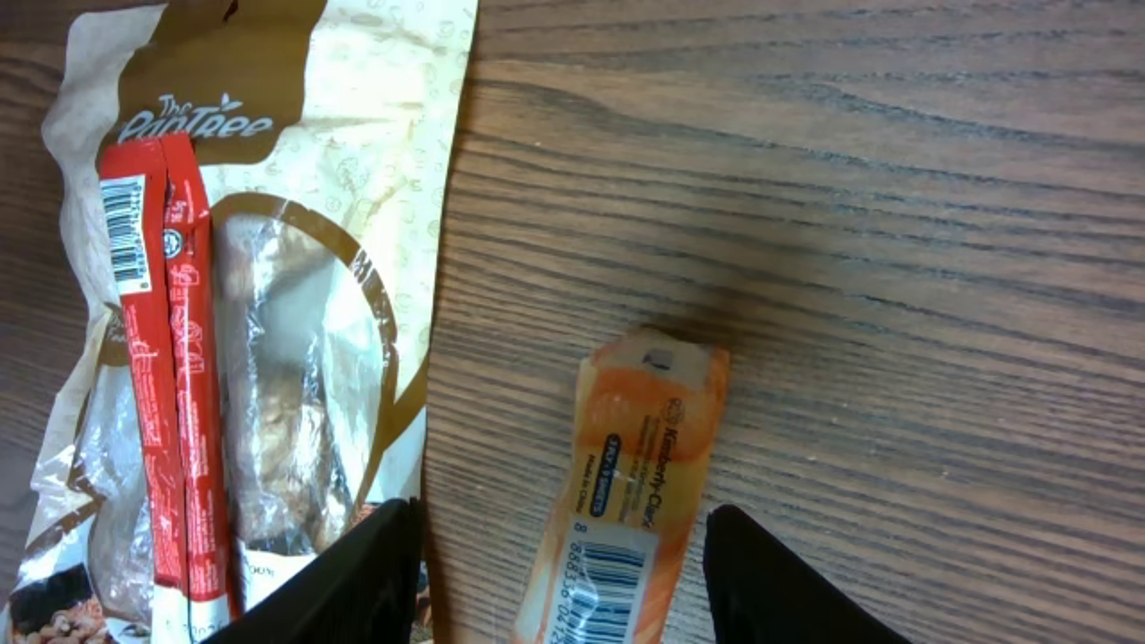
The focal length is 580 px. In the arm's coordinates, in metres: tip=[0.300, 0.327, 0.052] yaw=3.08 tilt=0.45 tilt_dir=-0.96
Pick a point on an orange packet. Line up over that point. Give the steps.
Orange packet: pixel (636, 510)
Spot straight below the gripper: (573, 522)
Error right in the image ≈ 0.010 m
Error up in the image ≈ 0.003 m
Image right, in the arm's axes = (cos(yaw), sin(yaw)) = (cos(3.08), sin(3.08)) = (-0.998, 0.062)
Image up, in the arm's axes = (-sin(yaw), cos(yaw)) = (-0.062, -0.998)
Move = error right × image right + error up × image up = 0.010 × (-0.998, 0.062) + 0.003 × (-0.062, -0.998) = (-0.010, -0.002) m
Target = tip + move = (0.300, 0.327) + (-0.010, -0.002) = (0.290, 0.325) m
Distance to move = √((-0.010)² + (-0.002)²) = 0.010 m
Lined up before the move (within 0.02 m)? 0.010 < 0.02, so yes
